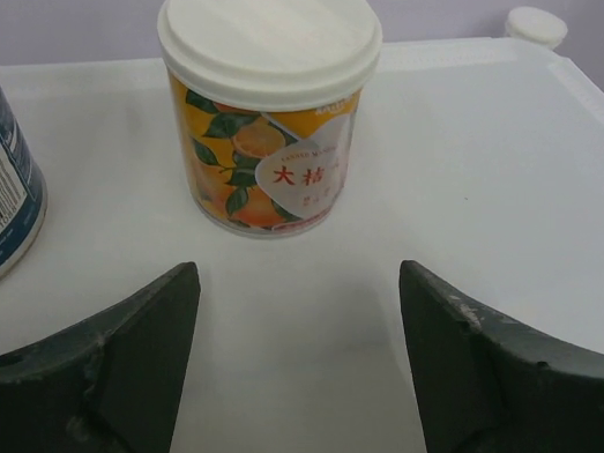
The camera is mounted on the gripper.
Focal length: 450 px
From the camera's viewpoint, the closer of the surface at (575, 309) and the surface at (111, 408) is the surface at (111, 408).
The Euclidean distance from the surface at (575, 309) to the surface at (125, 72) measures 21.8 centimeters.
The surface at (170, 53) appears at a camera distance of 12.2 centimeters.
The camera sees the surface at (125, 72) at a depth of 21.4 centimeters.
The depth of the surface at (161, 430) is 11.2 centimeters.
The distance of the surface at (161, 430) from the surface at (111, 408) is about 3.3 centimeters.
